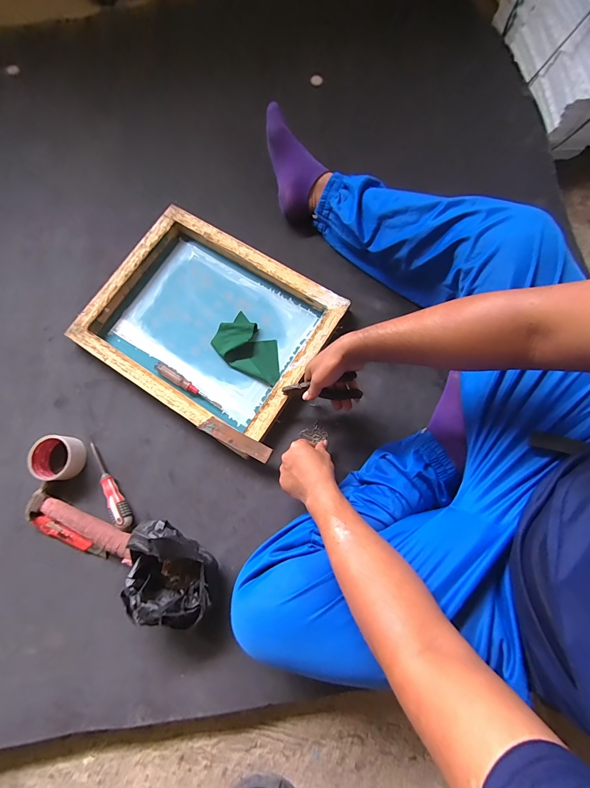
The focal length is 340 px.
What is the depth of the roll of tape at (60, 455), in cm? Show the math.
Edges: (27, 458), (87, 458)
True span across the view ≈ 12.0 cm
Span in the image = 87 - 27 = 60 px
Distance = focal length × true span / span in the image = 340 × 12.0 / 60 = 68.0 cm
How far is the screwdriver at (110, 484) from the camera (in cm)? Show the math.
Edges: (90, 442), (132, 526)
True span across the view ≈ 18.6 cm
Span in the image = √((132 - 90)² + (526 - 442)²) = 94 px
Distance = focal length × true span / span in the image = 340 × 18.6 / 94 = 67.3 cm
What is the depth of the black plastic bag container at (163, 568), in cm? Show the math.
Edges: (167, 520), (167, 627)
True span across the view ≈ 18.4 cm
Span in the image = 627 - 520 = 107 px
Distance = focal length × true span / span in the image = 340 × 18.4 / 107 = 58.5 cm
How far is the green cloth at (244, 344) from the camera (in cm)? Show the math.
Edges: (219, 325), (280, 376)
True span across the view ≈ 16.8 cm
Span in the image = √((280 - 219)² + (376 - 325)²) = 80 px
Distance = focal length × true span / span in the image = 340 × 16.8 / 80 = 71.4 cm
